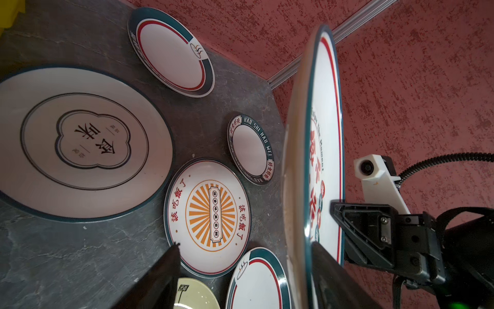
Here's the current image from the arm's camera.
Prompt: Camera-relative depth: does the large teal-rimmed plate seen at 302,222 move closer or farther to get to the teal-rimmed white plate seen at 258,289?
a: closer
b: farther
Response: b

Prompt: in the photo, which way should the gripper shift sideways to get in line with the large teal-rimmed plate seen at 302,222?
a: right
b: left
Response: a

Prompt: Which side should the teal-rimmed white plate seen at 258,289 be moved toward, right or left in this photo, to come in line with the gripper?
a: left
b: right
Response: a

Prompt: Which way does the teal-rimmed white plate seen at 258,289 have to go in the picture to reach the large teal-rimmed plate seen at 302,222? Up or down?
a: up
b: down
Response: a

